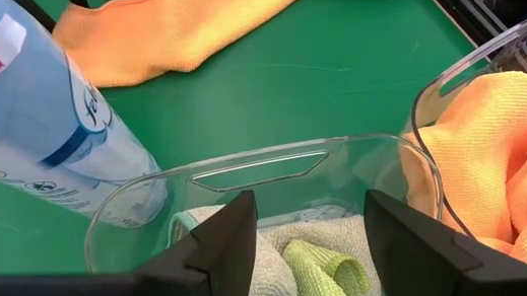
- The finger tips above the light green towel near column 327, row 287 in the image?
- Yes.
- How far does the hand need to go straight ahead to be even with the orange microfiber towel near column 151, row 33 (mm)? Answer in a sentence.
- Moving straight along its axis, the tool tip reaches the level of the orange microfiber towel near column 151, row 33 after 205 mm.
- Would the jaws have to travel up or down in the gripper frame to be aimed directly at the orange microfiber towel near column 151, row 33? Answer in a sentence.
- In the gripper's frame, the vertical direction toward the orange microfiber towel near column 151, row 33 is up.
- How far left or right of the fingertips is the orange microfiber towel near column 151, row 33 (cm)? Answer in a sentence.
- I need to move sideways to line up with the orange microfiber towel near column 151, row 33, and the move is 12.0 cm left.
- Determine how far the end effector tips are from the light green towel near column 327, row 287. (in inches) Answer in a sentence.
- Measured at the fingertips, my distance to the light green towel near column 327, row 287 is 2.2 in.
